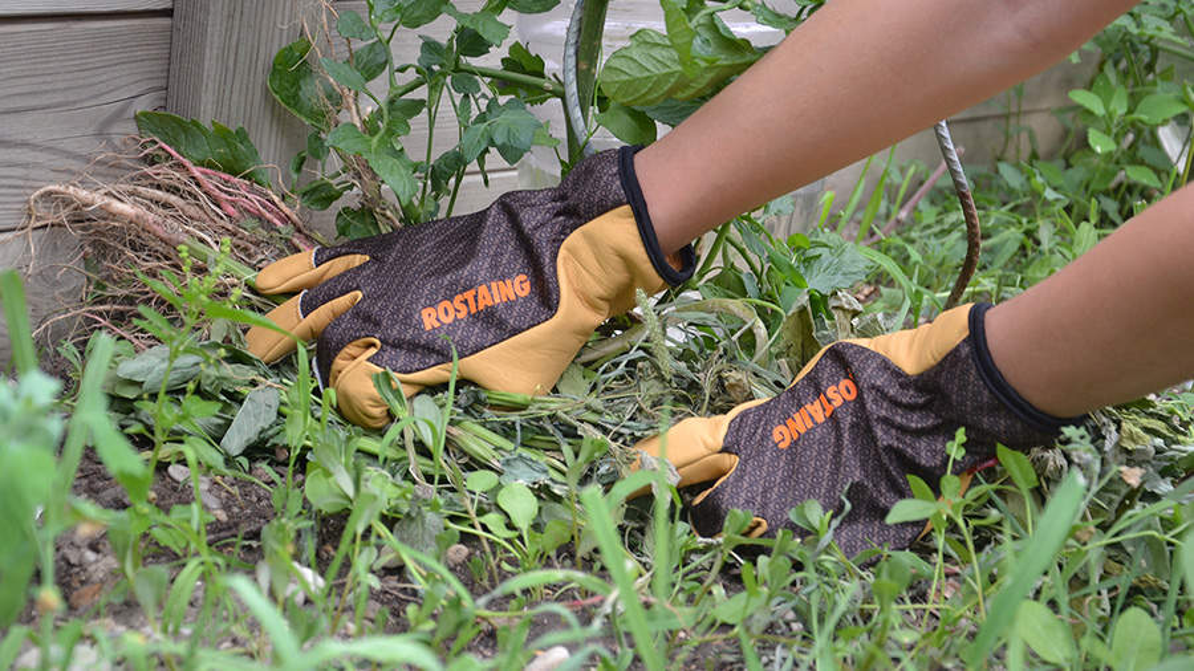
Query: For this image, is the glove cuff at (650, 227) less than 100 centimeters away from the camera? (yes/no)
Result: Yes
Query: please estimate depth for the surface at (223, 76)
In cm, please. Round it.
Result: About 71 centimeters
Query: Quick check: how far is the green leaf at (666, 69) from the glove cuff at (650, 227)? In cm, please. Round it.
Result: About 7 centimeters
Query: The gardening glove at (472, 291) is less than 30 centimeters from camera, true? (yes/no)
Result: No
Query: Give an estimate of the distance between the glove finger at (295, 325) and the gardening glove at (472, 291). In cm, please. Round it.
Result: About 9 centimeters
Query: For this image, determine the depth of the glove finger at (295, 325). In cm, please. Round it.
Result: About 66 centimeters
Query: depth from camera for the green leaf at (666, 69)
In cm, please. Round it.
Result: About 64 centimeters
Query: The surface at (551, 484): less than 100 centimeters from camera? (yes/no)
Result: Yes
